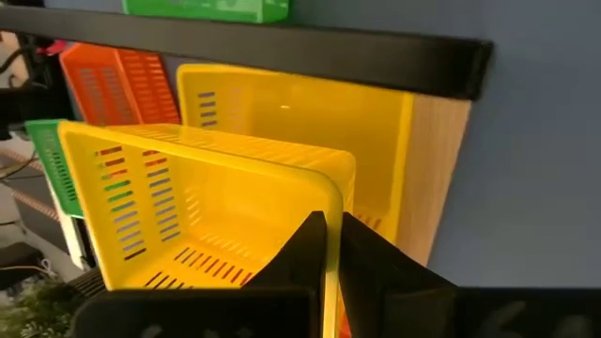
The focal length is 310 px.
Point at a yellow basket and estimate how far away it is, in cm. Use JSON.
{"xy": [276, 106], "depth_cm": 23.9}
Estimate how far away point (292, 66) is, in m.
0.076
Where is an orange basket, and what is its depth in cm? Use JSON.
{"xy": [130, 67], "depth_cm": 30.6}
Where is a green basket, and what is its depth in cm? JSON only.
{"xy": [42, 128], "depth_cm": 43.6}
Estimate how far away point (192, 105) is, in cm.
21.0
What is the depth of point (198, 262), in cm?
19.3
